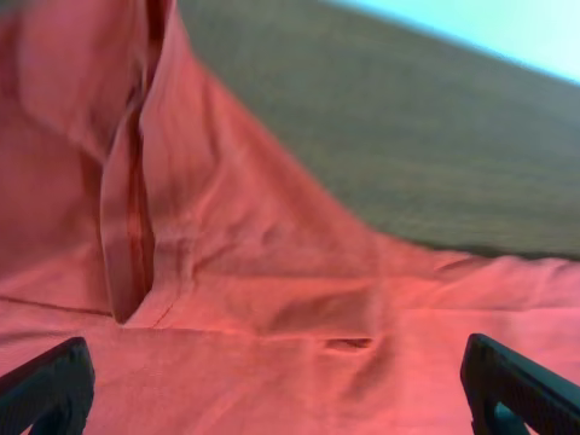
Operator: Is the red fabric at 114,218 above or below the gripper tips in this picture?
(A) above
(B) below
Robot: (A)
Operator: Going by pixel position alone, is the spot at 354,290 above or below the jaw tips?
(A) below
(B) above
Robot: (B)
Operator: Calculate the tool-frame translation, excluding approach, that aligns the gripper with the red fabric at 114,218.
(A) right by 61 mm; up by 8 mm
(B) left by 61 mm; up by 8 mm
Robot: (B)
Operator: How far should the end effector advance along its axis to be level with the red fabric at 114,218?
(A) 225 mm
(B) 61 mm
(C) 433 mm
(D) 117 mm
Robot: (B)
